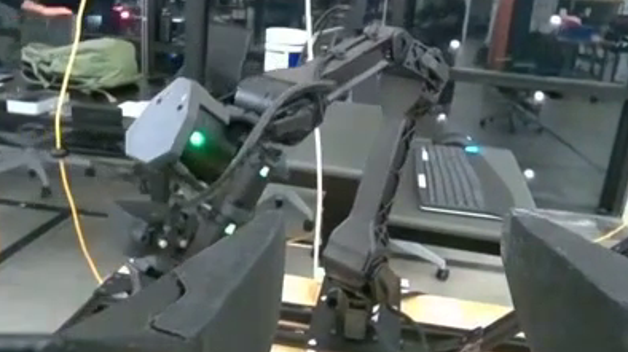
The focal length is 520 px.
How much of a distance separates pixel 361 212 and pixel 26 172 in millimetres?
3427

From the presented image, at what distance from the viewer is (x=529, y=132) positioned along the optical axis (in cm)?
346.8

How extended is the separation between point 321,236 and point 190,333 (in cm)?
99.9

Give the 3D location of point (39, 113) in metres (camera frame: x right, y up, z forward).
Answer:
(-1.008, 0.230, 1.910)

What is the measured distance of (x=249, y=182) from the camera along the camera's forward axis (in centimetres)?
46.7

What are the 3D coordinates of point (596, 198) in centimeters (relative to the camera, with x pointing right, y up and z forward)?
(195.8, -15.4, 349.9)

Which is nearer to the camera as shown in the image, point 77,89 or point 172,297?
point 172,297

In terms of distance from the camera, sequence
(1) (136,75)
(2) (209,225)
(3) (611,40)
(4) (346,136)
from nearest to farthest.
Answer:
(2) (209,225) → (4) (346,136) → (1) (136,75) → (3) (611,40)

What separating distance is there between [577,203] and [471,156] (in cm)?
259.8

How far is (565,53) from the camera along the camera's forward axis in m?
3.310

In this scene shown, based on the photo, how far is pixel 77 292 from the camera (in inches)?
88.99

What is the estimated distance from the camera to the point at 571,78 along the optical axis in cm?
334.1

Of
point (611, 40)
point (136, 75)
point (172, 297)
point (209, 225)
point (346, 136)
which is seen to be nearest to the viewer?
point (172, 297)

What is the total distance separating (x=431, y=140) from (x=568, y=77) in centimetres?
240.0

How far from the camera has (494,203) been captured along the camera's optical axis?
1.068 meters

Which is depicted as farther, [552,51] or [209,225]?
[552,51]

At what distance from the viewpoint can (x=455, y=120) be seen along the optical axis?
3522mm

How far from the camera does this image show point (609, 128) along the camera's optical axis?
3.368 meters

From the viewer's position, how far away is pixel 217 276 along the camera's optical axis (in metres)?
0.076

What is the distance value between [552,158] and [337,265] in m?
3.239

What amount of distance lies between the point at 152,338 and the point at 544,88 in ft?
12.157

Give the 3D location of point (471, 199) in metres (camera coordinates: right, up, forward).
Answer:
(0.326, -0.049, 1.062)

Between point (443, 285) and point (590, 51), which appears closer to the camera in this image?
point (443, 285)
